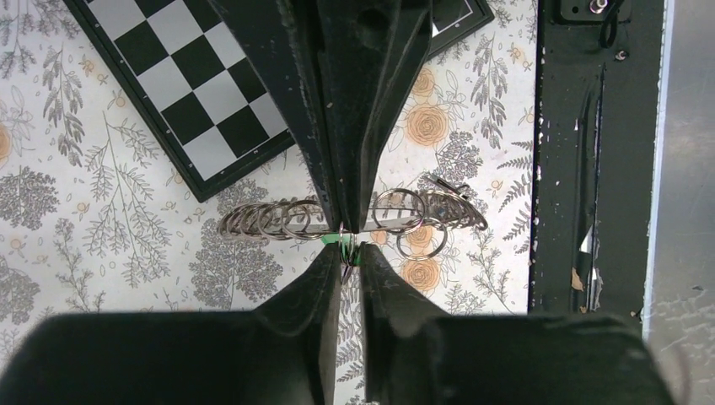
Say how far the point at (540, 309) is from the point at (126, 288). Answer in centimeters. 41.9 centimeters
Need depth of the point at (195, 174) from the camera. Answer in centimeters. 32.7 centimeters
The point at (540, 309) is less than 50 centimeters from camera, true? yes
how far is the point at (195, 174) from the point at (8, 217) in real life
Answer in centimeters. 19.1 centimeters
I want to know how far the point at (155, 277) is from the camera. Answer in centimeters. 35.4 centimeters
